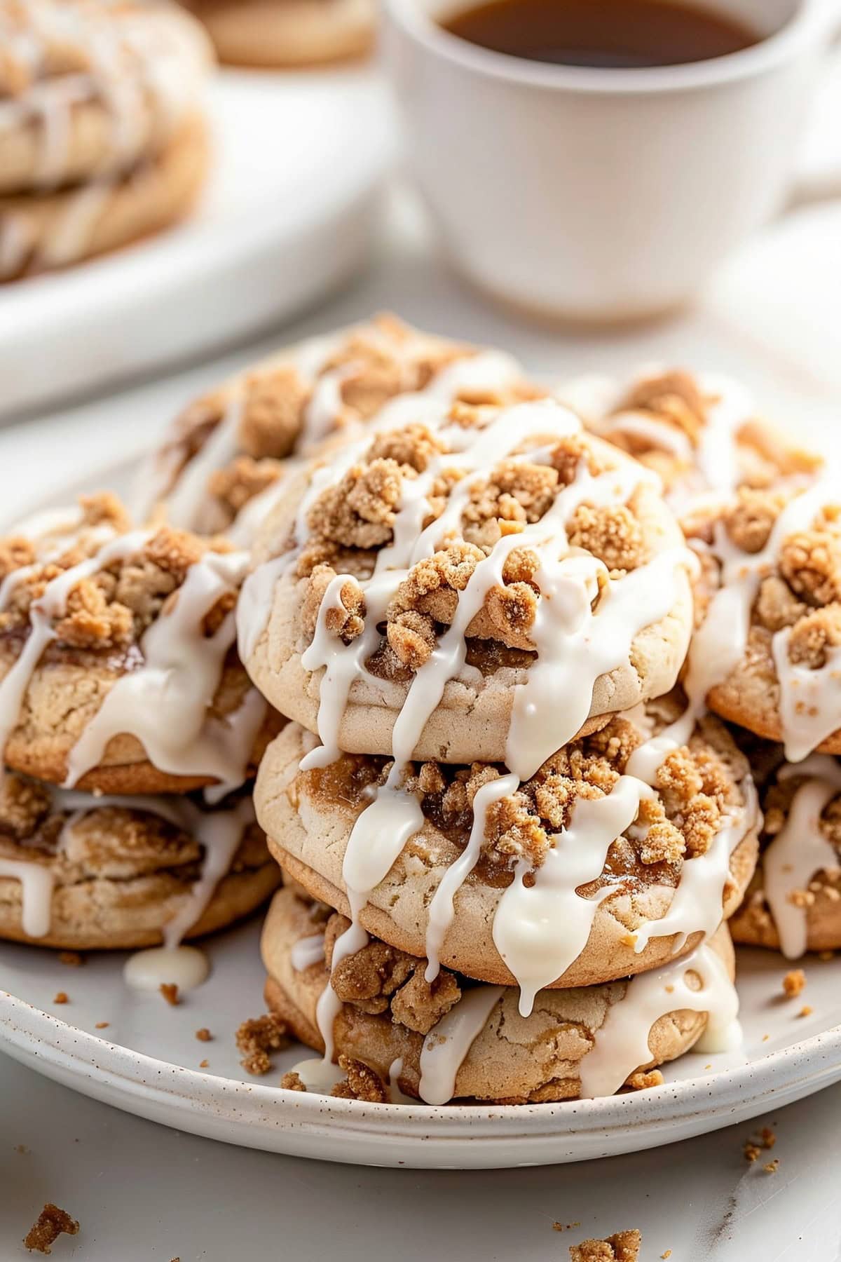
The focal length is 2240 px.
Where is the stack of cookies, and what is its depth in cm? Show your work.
Location: (489, 763)
Edge pixels: (434, 394), (539, 1096)
Apparent size = sqrt((539 - 434)**2 + (1096 - 394)**2) = 710 px
Physical size ~ 12.2 cm
Distance from the camera = focal length * physical size / apparent size = 2240 * 12.2 / 710 = 38.5 cm
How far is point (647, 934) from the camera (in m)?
0.378
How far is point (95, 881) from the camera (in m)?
0.422
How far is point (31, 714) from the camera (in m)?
0.414
